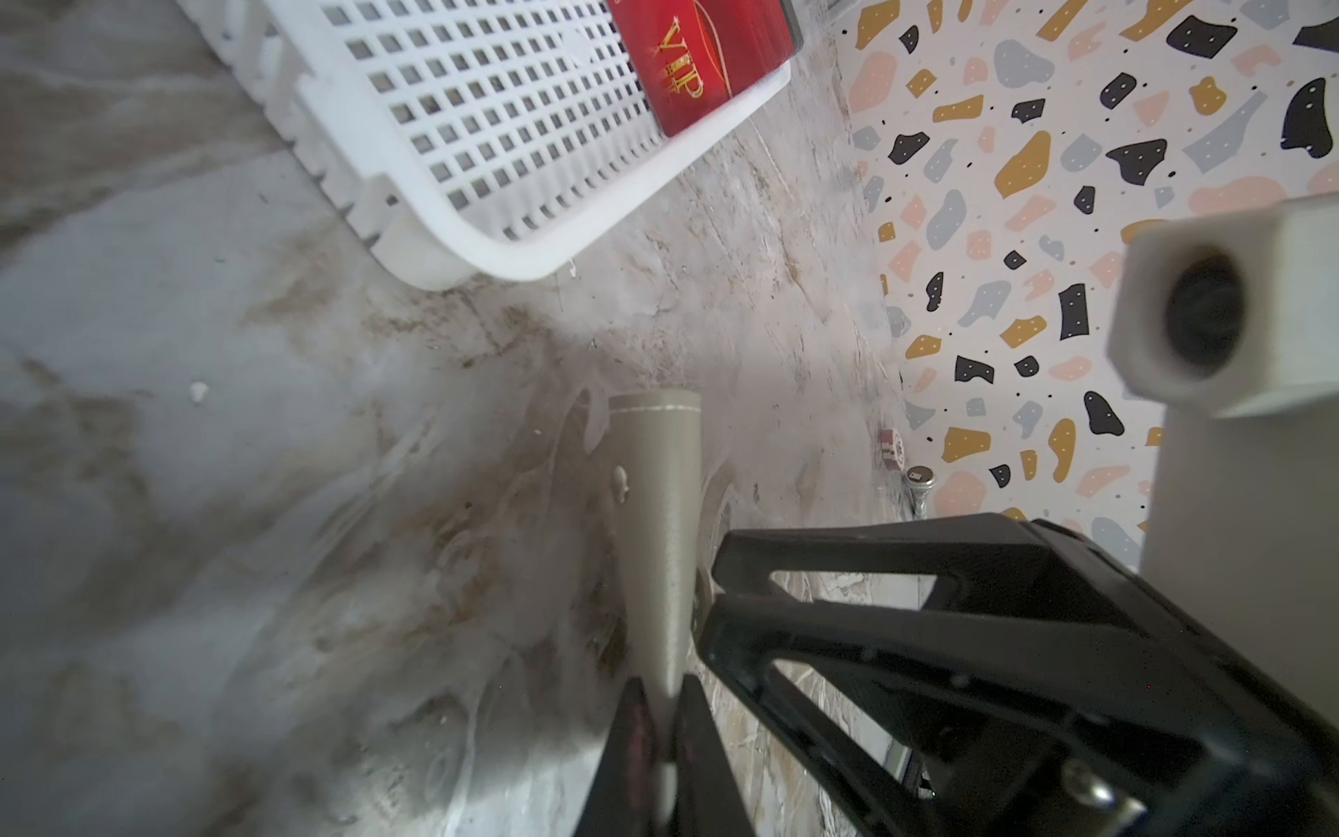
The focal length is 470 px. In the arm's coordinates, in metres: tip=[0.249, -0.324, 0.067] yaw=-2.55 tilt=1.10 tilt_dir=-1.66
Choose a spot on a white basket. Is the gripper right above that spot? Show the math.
White basket: pixel (467, 120)
Where the gripper would land: (516, 675)
Error right in the picture ≈ -0.036 m
Error up in the picture ≈ 0.142 m
Picture right, in the arm's axes = (cos(yaw), sin(yaw)) = (cos(-2.55), sin(-2.55)) = (-0.830, -0.558)
Picture up, in the arm's axes = (-sin(yaw), cos(yaw)) = (0.558, -0.830)
Move = error right × picture right + error up × picture up = -0.036 × (-0.830, -0.558) + 0.142 × (0.558, -0.830) = (0.109, -0.098) m
Goal = tip + move = (0.249, -0.324) + (0.109, -0.098) = (0.358, -0.422) m
Length of the move = √(0.109² + (-0.098)²) = 0.147 m
Lined up (within 0.02 m)? 0.147 ≥ 0.02, so no
